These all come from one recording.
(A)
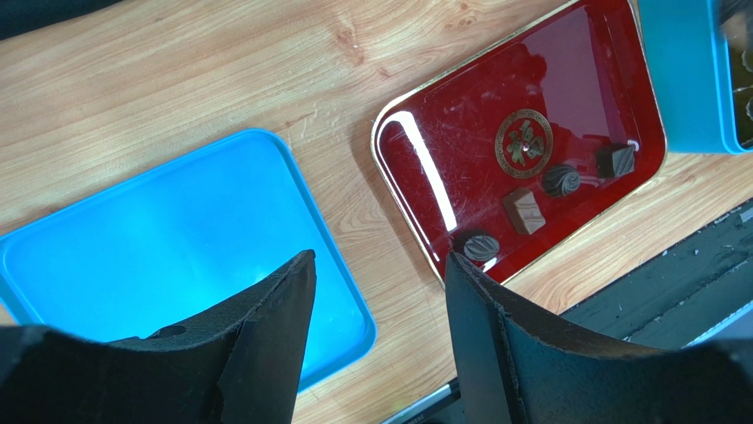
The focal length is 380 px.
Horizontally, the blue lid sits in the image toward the left.
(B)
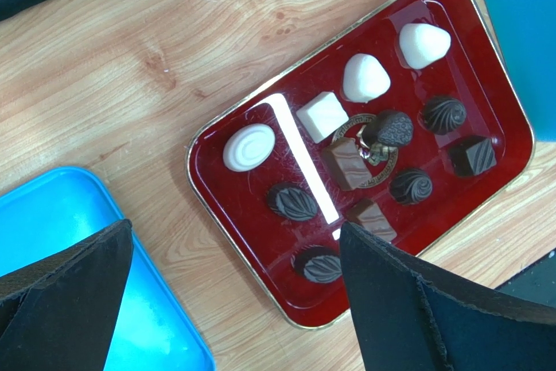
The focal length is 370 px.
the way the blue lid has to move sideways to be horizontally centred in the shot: left.
